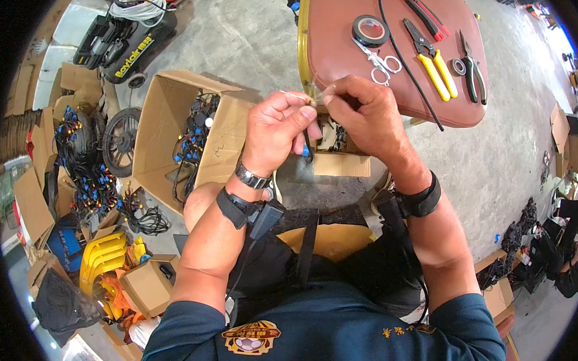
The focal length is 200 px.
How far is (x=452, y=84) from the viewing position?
0.22 m

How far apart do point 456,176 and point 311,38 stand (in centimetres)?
83.8

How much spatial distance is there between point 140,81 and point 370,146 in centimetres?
120.1

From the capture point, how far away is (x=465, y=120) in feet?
0.80

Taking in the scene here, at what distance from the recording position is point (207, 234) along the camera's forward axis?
0.914ft

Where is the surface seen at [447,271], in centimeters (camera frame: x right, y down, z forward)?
(23.7, 13.8, 20.4)

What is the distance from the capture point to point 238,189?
273 mm

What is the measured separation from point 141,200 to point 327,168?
1.15 m

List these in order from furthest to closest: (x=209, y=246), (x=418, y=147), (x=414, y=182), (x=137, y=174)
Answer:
1. (x=418, y=147)
2. (x=137, y=174)
3. (x=209, y=246)
4. (x=414, y=182)

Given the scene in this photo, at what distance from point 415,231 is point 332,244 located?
282mm

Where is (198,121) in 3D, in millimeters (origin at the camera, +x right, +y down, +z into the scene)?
(-367, -239, 723)

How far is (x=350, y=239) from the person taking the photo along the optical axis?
0.50m

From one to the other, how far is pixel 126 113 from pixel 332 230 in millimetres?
1128

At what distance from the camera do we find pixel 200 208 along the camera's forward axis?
337mm

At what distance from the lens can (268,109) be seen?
0.778 ft

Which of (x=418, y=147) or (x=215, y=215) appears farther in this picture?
(x=418, y=147)

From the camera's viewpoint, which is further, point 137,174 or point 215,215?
point 137,174

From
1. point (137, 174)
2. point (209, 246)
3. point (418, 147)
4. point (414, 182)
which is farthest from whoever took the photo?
point (418, 147)

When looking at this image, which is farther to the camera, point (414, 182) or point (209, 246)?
point (209, 246)

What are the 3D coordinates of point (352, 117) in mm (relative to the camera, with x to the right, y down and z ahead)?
(74, -73, 214)

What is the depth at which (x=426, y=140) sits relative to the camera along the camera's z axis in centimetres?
65.6

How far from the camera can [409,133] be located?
66.5 centimetres

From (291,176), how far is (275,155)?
0.54 m
